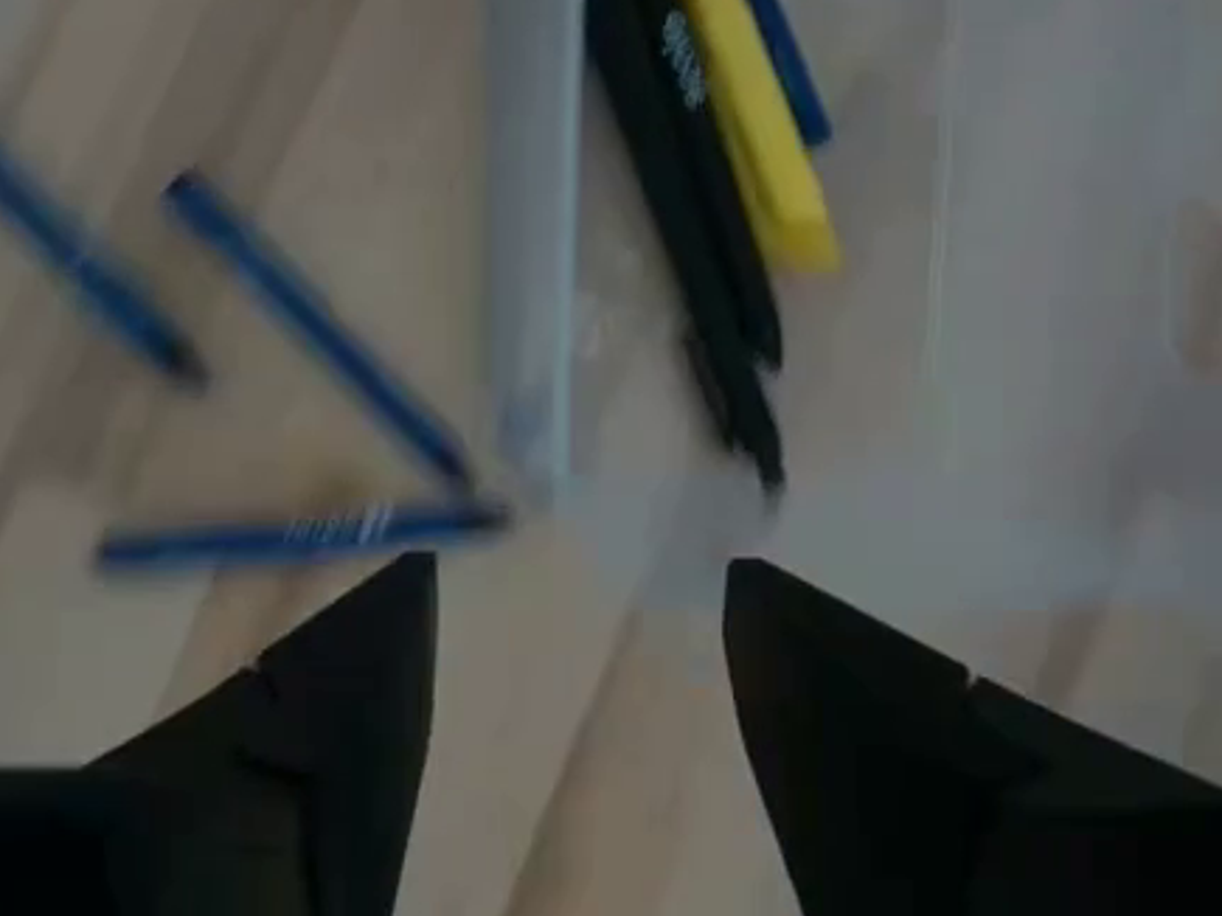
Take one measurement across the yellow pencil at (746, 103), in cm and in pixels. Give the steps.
True span ≈ 1.6 cm
Opposite edges: (716, 113), (783, 91)
Span in pixels = √((783 − 716)² + (113 − 91)²) = 71 px
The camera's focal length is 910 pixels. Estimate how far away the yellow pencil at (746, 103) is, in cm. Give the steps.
Depth = focal length × true span ÷ span in pixels = 910 × 1.6 ÷ 71 = 20.5 cm
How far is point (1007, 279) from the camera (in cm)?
24.9
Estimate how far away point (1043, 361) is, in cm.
25.5
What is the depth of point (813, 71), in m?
0.227
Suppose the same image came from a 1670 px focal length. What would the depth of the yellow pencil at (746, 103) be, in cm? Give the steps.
Depth = focal length × true span ÷ span in pixels = 1670 × 1.6 ÷ 71 = 37.6 cm
